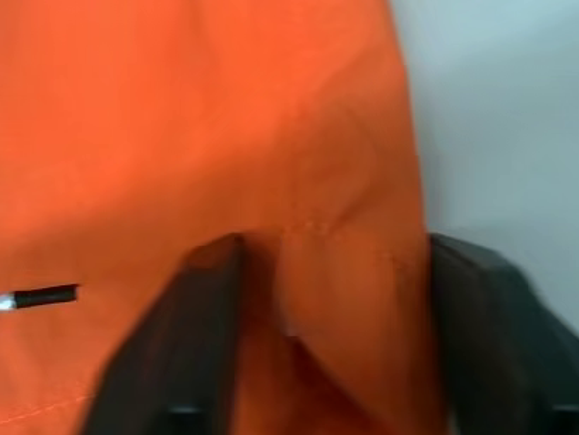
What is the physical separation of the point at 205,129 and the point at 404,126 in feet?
0.125

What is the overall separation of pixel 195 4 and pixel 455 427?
0.303 feet

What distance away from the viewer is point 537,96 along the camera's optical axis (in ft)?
0.334

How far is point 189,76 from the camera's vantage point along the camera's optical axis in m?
0.112

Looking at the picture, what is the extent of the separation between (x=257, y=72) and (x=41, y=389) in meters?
0.074

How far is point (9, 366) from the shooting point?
0.103 m

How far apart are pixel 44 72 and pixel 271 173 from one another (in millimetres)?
52

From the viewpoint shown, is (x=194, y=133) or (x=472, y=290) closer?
(x=472, y=290)

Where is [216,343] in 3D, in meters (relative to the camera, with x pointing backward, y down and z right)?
(-0.070, 0.016, -0.009)

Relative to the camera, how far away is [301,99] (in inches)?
4.01

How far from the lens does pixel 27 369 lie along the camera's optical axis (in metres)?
0.104

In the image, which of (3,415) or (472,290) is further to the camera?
(3,415)

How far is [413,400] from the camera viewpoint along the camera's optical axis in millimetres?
87

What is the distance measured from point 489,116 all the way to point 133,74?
0.070 m

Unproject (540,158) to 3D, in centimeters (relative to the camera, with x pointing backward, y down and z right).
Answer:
(-9.8, -1.0, 4.3)

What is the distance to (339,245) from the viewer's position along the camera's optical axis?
91 millimetres

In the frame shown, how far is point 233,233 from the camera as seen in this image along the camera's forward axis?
0.332ft

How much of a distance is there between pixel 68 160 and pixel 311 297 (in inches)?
2.22

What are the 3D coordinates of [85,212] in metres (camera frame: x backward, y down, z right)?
(-0.110, -0.001, -0.040)

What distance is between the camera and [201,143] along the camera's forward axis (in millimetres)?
109

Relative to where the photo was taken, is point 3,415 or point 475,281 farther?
point 3,415
